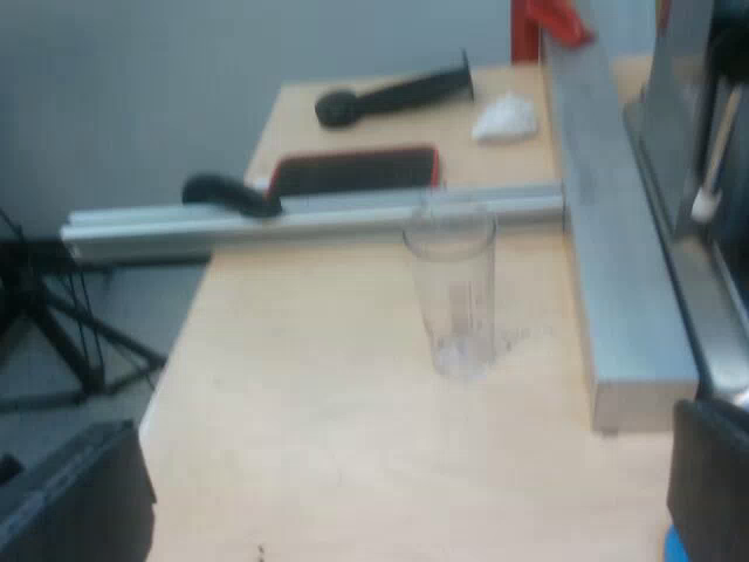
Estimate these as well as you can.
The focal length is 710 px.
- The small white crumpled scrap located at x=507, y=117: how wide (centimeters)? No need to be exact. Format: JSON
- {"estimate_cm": 5}
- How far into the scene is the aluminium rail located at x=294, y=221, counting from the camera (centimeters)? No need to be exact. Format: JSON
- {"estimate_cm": 56}
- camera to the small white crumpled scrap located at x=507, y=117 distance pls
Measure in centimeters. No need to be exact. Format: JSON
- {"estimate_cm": 64}
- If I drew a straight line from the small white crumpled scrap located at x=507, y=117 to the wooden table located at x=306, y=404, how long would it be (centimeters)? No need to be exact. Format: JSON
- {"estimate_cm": 33}
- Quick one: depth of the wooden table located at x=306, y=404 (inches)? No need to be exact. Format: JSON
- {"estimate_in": 18}
